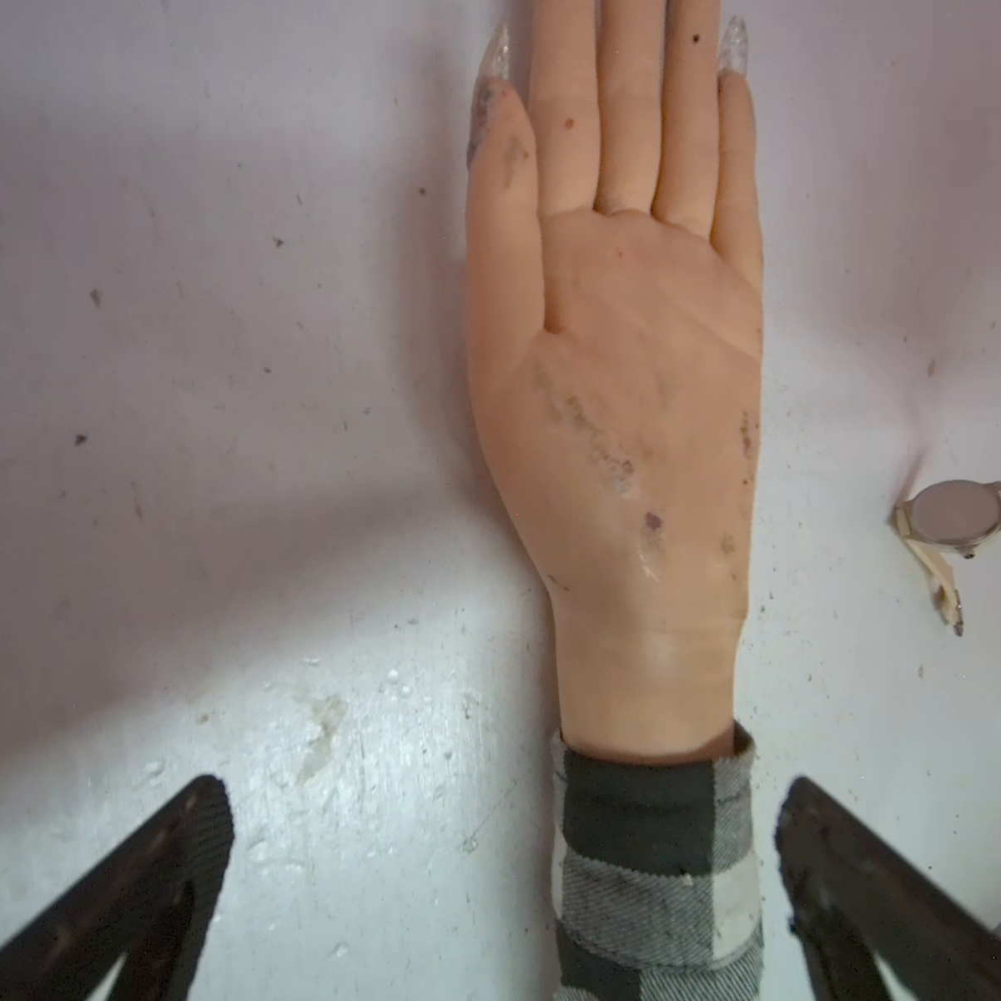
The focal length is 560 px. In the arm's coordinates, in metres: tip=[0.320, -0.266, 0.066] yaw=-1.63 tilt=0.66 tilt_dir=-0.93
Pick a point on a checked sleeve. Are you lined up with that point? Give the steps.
Checked sleeve: pixel (655, 859)
Spot straight below the gripper: (388, 698)
Error right in the picture ≈ 0.054 m
Error up in the picture ≈ -0.037 m
Picture right, in the arm's axes = (cos(yaw), sin(yaw)) = (cos(-1.63), sin(-1.63)) = (-0.059, -0.998)
Picture up, in the arm's axes = (-sin(yaw), cos(yaw)) = (0.998, -0.059)
Move = error right * picture right + error up * picture up = 0.054 * (-0.059, -0.998) + (-0.037) * (0.998, -0.059) = (-0.040, -0.052) m
Target = tip + move = (0.320, -0.266) + (-0.040, -0.052) = (0.280, -0.318) m
Length of the move = sqrt((-0.040)^2 + (-0.052)^2) = 0.066 m
Lined up (within 0.02 m)? 0.066 >= 0.02, so no
